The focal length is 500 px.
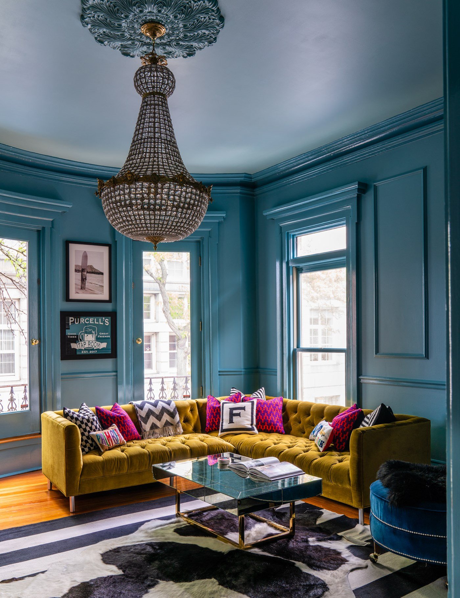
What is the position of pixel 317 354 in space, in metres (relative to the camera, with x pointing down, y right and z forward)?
(0.59, 0.93, 5.35)

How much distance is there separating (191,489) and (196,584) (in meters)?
0.76

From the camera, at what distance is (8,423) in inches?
199

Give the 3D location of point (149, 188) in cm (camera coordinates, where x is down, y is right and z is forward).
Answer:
(-63, -45, 287)

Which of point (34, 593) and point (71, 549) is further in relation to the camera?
point (71, 549)

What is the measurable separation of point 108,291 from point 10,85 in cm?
252

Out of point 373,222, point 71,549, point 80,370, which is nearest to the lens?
point 71,549

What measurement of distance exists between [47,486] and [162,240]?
274 cm

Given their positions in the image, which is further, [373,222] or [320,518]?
[373,222]

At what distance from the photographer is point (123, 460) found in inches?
161

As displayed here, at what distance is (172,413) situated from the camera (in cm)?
494

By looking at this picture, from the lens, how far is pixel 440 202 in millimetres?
4066

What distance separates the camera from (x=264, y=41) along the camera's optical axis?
3.16 meters

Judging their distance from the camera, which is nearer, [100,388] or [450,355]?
[450,355]

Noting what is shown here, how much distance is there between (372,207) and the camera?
4.66 m

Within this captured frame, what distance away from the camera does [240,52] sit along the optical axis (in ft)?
10.8

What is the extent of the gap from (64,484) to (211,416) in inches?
66.3

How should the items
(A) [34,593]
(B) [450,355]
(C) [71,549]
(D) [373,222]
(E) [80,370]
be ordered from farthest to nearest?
(E) [80,370] → (D) [373,222] → (C) [71,549] → (A) [34,593] → (B) [450,355]

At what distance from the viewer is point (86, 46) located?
3.18 m

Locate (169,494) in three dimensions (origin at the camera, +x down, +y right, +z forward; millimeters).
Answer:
(1641, -506, 4227)

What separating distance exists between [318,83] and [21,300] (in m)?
3.57

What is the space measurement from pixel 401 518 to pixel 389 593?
1.21 ft

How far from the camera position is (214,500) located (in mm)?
3150
